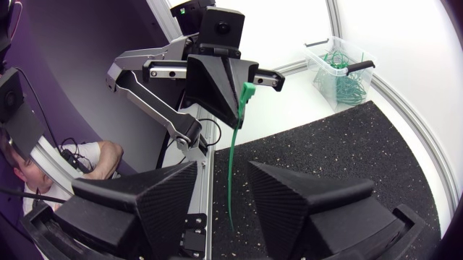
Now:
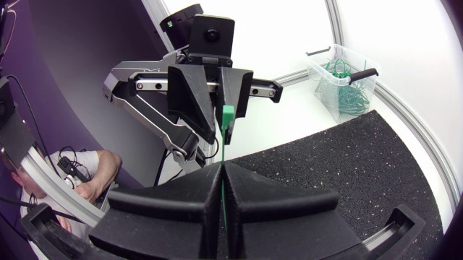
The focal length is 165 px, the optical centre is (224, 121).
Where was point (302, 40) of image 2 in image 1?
[300, 32]
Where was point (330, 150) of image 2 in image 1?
[329, 137]
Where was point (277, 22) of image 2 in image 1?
[276, 13]
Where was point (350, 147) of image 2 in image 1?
[347, 135]
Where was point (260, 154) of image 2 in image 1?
[260, 141]
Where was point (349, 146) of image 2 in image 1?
[347, 134]
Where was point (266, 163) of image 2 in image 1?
[267, 149]
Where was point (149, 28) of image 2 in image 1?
[147, 20]
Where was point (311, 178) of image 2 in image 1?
[310, 163]
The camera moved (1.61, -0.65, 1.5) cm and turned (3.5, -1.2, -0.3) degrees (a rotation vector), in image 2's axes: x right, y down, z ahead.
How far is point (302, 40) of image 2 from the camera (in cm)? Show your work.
In image 1: (300, 32)
Lens distortion: too large to triangulate
Depth by eye ≈ 62.8 cm
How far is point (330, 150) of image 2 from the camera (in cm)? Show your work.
In image 1: (329, 137)
Lens distortion: too large to triangulate
Depth by eye ≈ 37.3 cm
